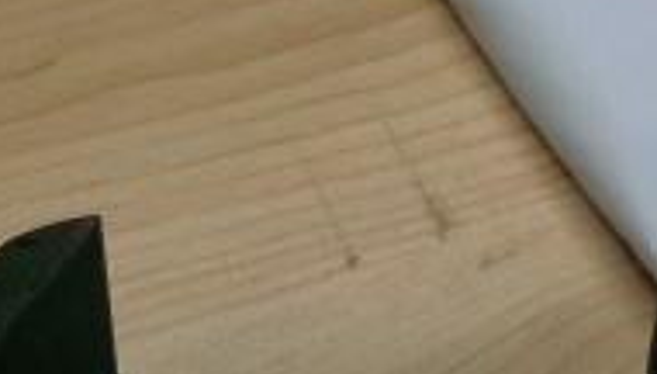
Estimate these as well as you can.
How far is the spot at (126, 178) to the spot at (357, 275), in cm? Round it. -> 6 centimeters.
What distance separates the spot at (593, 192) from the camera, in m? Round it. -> 0.16 meters.
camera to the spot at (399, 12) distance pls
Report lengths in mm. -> 202 millimeters.
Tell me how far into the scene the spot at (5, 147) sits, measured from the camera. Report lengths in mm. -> 172 millimeters.
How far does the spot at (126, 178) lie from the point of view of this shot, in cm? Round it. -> 17 centimeters.
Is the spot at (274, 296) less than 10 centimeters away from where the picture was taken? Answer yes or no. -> No.
